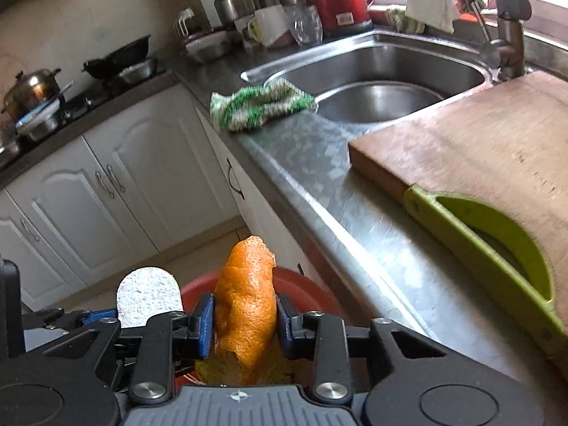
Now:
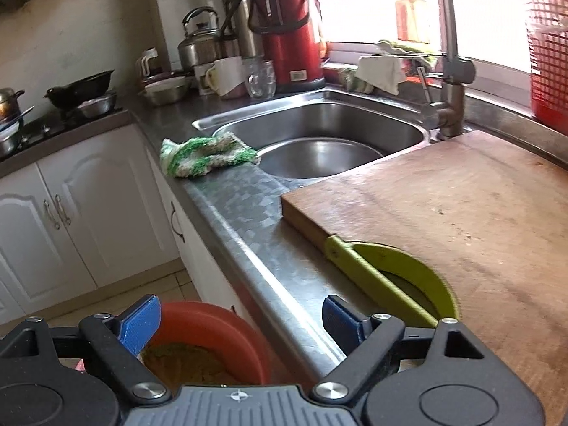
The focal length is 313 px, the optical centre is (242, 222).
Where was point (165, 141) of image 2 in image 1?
[214, 95]
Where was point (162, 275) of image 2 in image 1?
[223, 233]
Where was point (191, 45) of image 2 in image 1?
[228, 0]
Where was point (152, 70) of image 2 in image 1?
[190, 30]
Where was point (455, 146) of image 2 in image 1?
[520, 87]
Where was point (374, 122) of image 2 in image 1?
[431, 64]
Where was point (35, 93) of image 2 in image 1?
[71, 69]
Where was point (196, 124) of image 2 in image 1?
[244, 76]
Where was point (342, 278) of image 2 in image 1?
[425, 236]
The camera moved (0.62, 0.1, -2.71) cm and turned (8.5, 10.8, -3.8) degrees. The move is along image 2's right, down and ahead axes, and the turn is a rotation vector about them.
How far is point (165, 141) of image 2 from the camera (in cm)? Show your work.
Match in image 1: (214, 95)
Lens distortion: too large to triangulate
Depth by eye ~ 45.8 cm
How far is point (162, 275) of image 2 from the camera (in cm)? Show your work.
Match in image 1: (223, 233)
Lens distortion: small
With the camera's turn undone = (223, 233) rotated by (-8.5, -10.8, 3.8) degrees = (159, 278)
Shift in x = 159 - 162 = -3 px, too small to triangulate
Depth by eye ~ 131.6 cm
